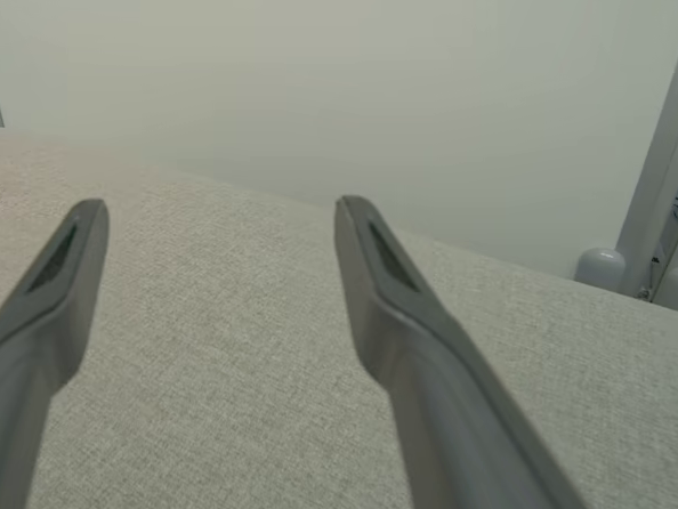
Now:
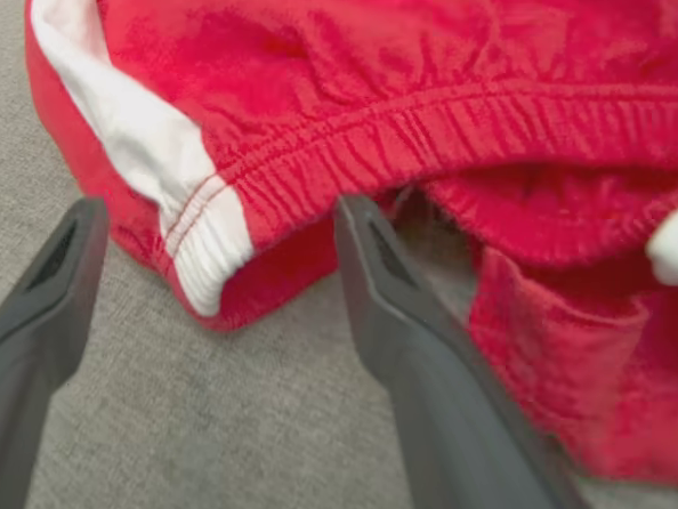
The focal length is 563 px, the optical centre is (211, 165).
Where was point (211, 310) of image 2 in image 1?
out of view
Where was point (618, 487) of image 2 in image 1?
out of view
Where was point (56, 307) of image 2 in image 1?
on the gripper
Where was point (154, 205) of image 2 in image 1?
out of view
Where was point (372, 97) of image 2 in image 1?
out of view
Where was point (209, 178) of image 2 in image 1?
out of view
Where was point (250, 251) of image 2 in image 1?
out of view
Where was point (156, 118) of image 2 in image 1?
out of view
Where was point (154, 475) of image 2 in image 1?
out of view
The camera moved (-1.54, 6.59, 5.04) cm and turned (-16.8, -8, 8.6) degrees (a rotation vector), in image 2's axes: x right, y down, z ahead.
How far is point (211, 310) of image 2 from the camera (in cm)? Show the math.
In image 1: out of view, so can't triangulate
Estimated depth: about 10.9 cm
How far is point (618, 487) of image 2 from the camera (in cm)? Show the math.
In image 1: out of view, so can't triangulate
Estimated depth: about 9.1 cm
